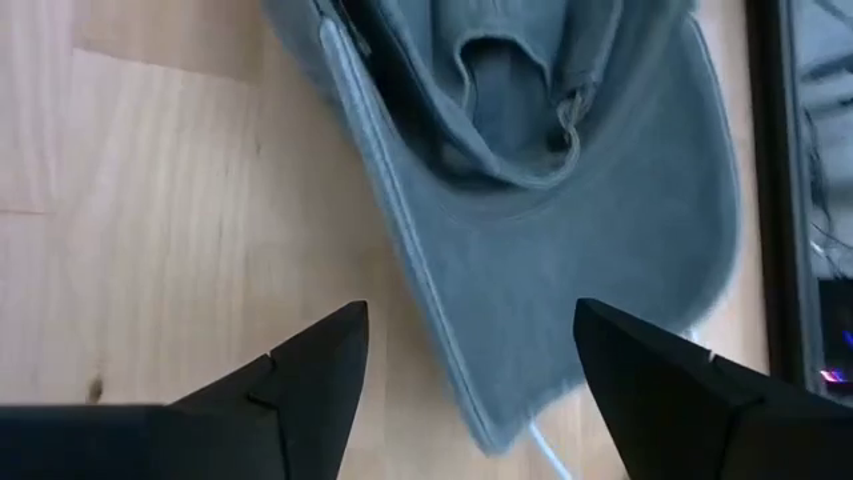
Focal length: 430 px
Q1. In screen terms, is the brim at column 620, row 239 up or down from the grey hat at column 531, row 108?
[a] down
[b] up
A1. [a] down

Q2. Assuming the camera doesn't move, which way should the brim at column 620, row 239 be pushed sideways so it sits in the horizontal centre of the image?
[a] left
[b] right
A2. [a] left

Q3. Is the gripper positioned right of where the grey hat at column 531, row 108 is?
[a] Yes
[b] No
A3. [b] No

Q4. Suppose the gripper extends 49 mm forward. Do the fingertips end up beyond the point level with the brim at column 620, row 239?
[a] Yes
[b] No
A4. [b] No

